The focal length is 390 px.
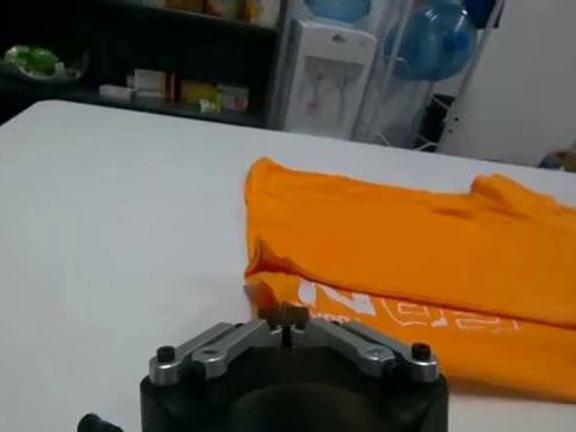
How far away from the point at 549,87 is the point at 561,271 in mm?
2066

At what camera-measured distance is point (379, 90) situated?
1.93 metres

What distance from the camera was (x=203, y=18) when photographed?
149.2cm

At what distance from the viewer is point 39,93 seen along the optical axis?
1485 millimetres

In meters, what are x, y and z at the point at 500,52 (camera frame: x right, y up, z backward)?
(1.023, 0.789, -1.923)

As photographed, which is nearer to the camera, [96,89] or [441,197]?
[441,197]

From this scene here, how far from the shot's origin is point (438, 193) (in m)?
0.52

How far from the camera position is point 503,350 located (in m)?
0.30

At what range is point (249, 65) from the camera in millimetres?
1798

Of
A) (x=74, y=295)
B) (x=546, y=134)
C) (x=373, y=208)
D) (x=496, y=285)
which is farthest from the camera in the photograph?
(x=546, y=134)

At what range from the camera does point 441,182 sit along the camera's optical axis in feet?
1.88

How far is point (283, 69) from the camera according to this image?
1654mm

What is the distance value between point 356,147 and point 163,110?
1204 millimetres

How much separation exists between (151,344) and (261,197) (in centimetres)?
21.7

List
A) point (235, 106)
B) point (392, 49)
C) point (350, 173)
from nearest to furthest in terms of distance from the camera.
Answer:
point (350, 173), point (392, 49), point (235, 106)

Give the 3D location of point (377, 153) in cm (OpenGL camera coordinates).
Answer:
(14.1, 10.0, -62.5)

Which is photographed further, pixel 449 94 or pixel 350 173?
pixel 449 94

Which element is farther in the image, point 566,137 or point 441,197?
point 566,137

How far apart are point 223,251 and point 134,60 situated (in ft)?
5.60

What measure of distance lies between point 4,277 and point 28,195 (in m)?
0.12

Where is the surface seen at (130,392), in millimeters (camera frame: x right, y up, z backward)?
(-89, -100, -211)

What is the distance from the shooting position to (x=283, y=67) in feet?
5.43

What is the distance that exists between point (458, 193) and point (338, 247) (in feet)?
0.86
